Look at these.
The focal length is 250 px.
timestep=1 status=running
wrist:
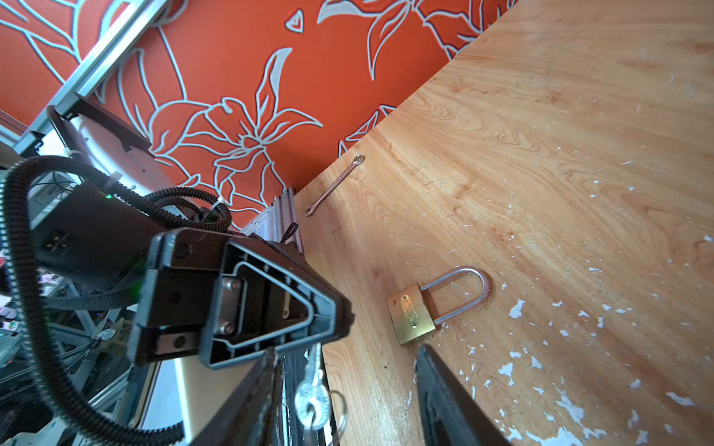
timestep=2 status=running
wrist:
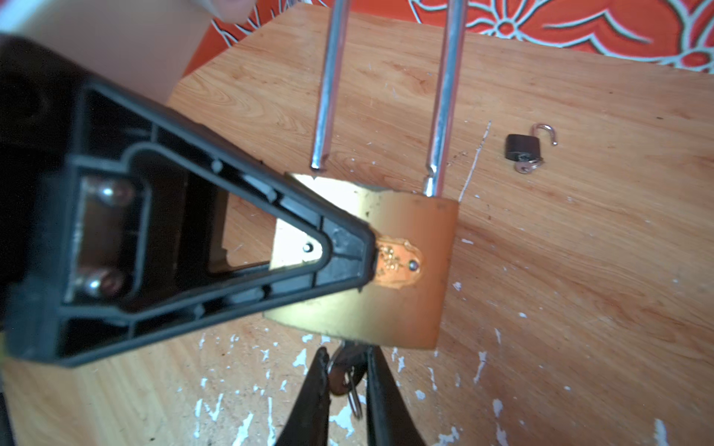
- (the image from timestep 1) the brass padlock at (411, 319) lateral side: right
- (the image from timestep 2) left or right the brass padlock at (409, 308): right
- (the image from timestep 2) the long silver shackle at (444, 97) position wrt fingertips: right 0.032 meters, up 0.083 meters, forward 0.025 meters
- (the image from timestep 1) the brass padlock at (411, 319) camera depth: 0.286 meters
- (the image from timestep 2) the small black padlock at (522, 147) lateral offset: right 0.191 meters
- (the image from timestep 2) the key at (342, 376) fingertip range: 0.019 meters
